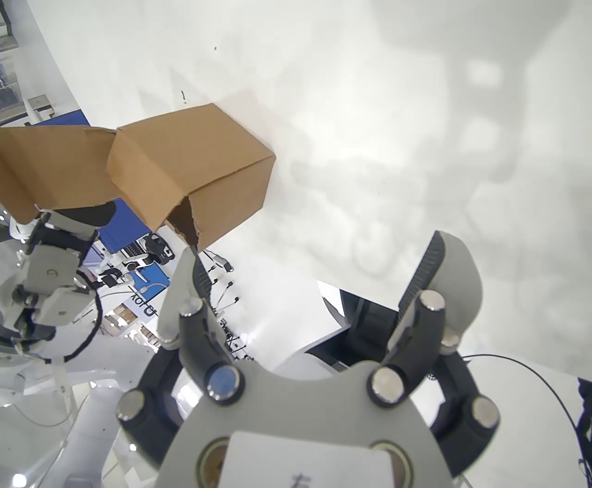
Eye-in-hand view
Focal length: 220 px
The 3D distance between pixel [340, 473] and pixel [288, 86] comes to 17.4cm.
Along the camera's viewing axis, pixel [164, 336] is 7.6cm out.
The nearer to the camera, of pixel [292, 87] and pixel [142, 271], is pixel [292, 87].
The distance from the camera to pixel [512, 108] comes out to 8.6cm.
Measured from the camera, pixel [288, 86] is 13.9cm away.
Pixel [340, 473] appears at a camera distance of 4.4cm.
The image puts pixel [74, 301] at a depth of 13.9cm.
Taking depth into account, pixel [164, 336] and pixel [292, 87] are 14.9cm apart.
